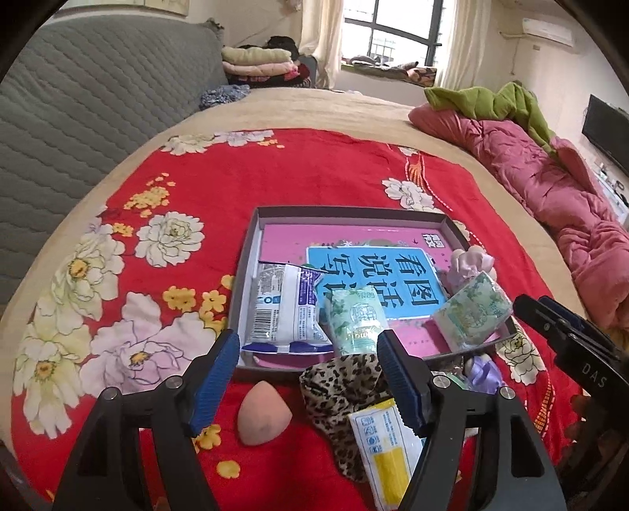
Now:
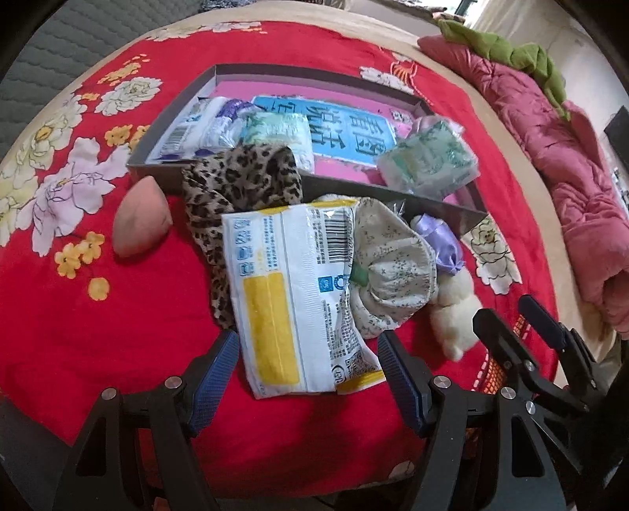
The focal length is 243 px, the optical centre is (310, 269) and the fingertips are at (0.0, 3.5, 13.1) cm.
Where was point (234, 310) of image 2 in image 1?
[366, 472]
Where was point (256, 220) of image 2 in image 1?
[377, 417]
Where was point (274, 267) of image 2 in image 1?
[395, 444]
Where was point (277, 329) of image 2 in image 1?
[399, 477]
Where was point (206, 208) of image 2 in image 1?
[332, 409]
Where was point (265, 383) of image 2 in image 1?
[388, 504]
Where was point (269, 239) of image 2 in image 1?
[389, 428]
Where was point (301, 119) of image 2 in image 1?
[372, 294]
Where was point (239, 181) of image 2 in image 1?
[352, 384]
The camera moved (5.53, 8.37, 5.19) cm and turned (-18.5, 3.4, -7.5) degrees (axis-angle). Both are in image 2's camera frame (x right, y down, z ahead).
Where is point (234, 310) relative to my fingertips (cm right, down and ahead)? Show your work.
Same point in image 1: (366, 472)
Lens distortion: too large to triangulate
Estimated depth ~ 12.0 cm
Right of the camera ~ -3.9 cm
Down from the camera ~ 2.1 cm
From the fingertips = (right, down, depth) - fingertips = (-3.9, 2.1, 12.0) - (0.0, 3.5, 13.1) = (-3.9, -1.4, -1.1) cm
Between the fingers? maybe
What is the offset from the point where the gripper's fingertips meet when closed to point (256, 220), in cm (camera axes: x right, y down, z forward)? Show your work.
Same point in image 1: (377, 417)
Lens distortion: too large to triangulate
Estimated depth ~ 12.2 cm
Right of the camera = (x - centre x) * depth / focal length = (256 - 310) * 12.2 / 243 = -2.7 cm
Down from the camera = (y - centre y) * depth / focal length = (220 - 269) * 12.2 / 243 = -2.5 cm
From the fingertips = (right, down, depth) - fingertips = (-2.7, -2.5, 12.2) - (0.0, 3.5, 13.1) = (-2.7, -6.0, -0.9) cm
Between the fingers? no
